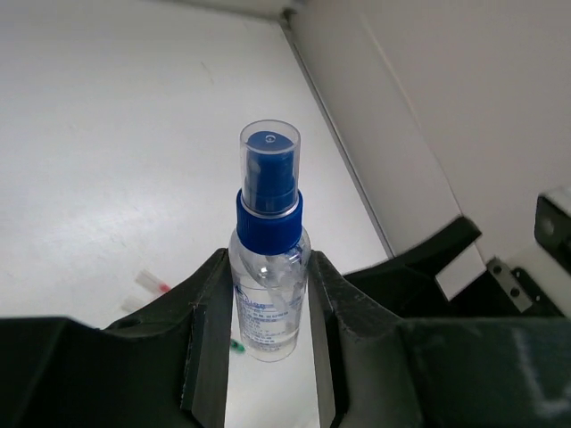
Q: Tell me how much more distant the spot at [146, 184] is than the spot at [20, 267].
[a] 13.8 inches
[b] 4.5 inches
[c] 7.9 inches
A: [b] 4.5 inches
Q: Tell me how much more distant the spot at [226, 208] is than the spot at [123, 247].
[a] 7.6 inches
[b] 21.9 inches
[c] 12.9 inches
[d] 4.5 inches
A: [d] 4.5 inches
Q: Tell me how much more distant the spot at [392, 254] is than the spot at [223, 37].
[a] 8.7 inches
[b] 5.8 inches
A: [b] 5.8 inches
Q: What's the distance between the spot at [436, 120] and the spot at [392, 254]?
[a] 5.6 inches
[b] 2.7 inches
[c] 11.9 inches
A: [c] 11.9 inches
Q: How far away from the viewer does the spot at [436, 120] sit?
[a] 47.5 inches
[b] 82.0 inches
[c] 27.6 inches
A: [c] 27.6 inches
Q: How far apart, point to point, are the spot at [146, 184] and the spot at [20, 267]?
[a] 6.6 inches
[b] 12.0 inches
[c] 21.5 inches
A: [a] 6.6 inches
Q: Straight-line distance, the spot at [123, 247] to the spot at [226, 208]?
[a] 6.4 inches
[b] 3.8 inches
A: [a] 6.4 inches
